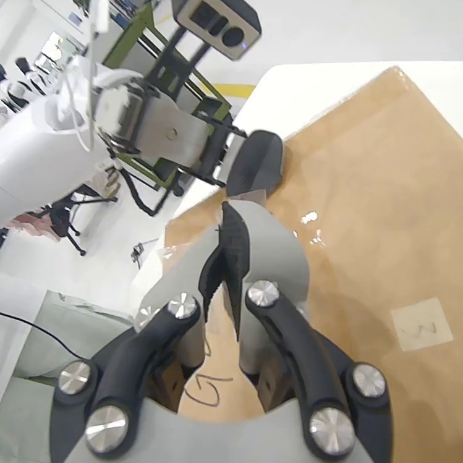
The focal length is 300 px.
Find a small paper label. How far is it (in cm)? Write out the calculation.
Position in the image: (421, 324)
Edges: (397, 333), (446, 318)
Size in the image = √((446 − 397)² + (333 − 318)²) = 51 px
True size ≈ 2.0 cm
Depth = focal length × true size ÷ size in the image = 300 × 2.0 ÷ 51 = 11.8 cm
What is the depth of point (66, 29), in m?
5.172
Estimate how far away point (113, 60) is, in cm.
142.0
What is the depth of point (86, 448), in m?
0.055
